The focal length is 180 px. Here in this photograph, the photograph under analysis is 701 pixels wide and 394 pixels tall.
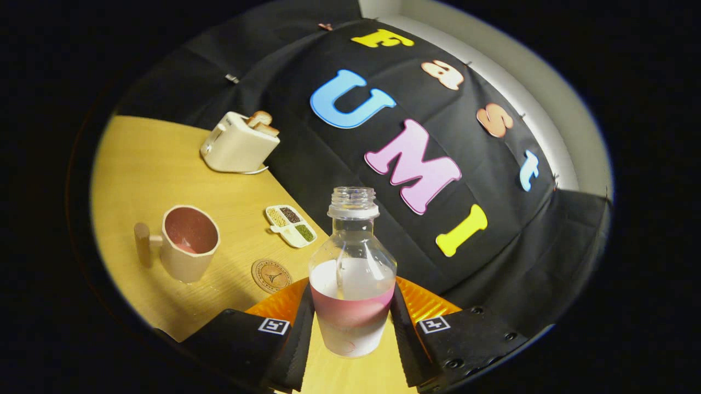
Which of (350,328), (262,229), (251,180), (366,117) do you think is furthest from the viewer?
(366,117)

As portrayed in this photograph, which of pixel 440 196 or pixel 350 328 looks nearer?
pixel 350 328

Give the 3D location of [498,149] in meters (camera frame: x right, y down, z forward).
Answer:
(0.690, -0.306, 0.627)

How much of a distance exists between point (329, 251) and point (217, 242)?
0.540 feet

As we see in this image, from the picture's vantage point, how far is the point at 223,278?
22.4 cm

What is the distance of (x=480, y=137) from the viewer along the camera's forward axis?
2.052 feet

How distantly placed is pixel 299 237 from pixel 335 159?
36.8cm

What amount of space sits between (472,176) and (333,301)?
79.1cm

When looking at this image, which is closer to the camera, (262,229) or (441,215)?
(262,229)

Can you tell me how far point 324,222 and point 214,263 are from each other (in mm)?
482

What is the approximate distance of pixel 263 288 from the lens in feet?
0.87

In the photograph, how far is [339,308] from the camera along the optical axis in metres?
0.10

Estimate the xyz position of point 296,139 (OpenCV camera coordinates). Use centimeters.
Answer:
(-24.2, -30.3, 66.0)

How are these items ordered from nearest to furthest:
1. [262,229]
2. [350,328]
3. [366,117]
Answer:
[350,328]
[262,229]
[366,117]

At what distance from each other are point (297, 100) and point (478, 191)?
920mm

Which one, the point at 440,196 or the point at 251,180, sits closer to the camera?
the point at 251,180

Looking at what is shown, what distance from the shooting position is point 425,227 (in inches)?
27.18

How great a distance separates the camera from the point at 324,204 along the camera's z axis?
0.69 metres

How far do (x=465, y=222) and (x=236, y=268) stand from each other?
0.82 meters

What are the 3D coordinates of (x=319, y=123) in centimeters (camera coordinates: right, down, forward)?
(-14.7, -37.3, 64.6)

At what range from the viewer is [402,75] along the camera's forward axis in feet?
1.97

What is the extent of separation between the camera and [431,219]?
2.246 ft

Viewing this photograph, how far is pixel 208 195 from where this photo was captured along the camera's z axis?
13.44 inches
